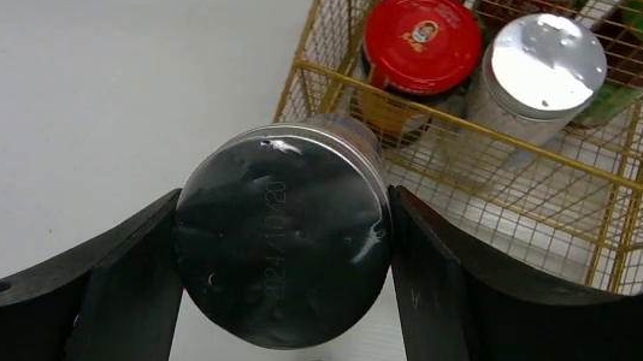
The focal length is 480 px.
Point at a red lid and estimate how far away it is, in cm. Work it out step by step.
Pixel: (423, 36)
Edges: (366, 29), (480, 53)
Apparent size = sqrt((480 - 366)**2 + (53 - 29)**2) = 116 px
True size ~ 6.4 cm
Depth = focal length * true size / apparent size = 480 * 6.4 / 116 = 26.5 cm
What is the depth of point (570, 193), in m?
0.398
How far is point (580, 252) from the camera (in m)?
0.382
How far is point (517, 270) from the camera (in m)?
0.082
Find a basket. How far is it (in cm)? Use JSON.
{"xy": [591, 205], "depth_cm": 39.4}
